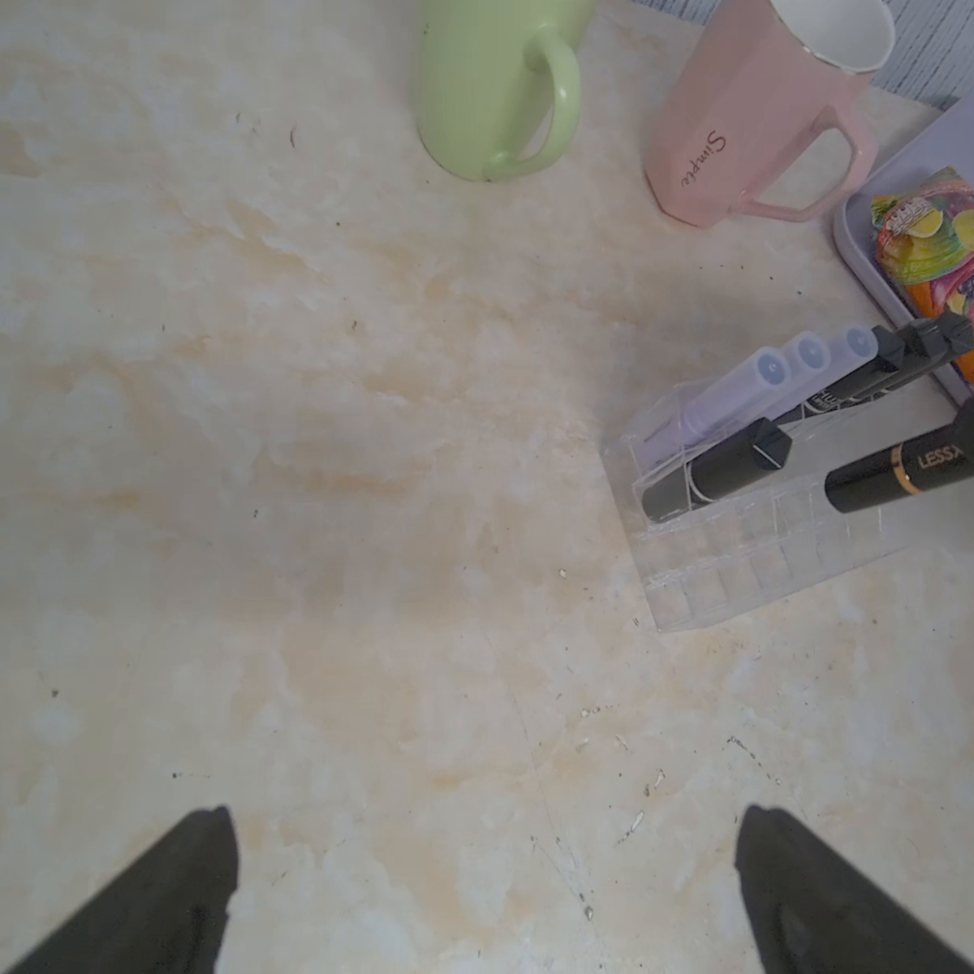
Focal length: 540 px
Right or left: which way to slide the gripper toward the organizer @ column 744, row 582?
Right.
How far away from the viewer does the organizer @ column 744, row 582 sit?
30 cm.
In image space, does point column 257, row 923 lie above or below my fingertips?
Below.
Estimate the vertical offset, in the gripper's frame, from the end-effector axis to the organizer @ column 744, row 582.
Down 8 cm.
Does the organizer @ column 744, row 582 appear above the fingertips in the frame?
Yes.
